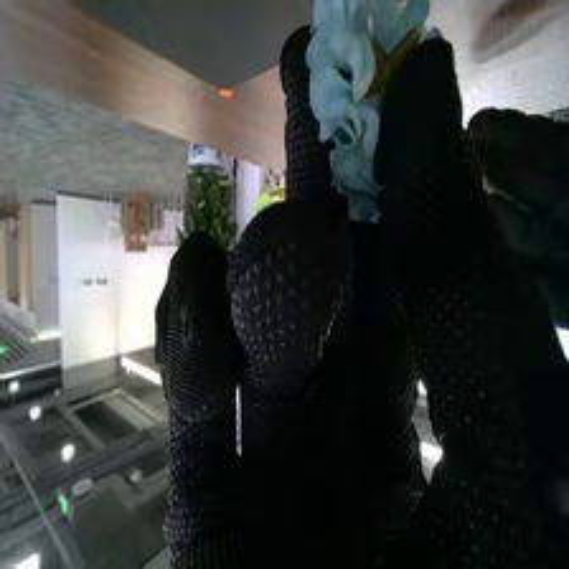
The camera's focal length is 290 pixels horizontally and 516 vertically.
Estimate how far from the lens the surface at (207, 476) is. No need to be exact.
It's roughly 3 in from the lens.
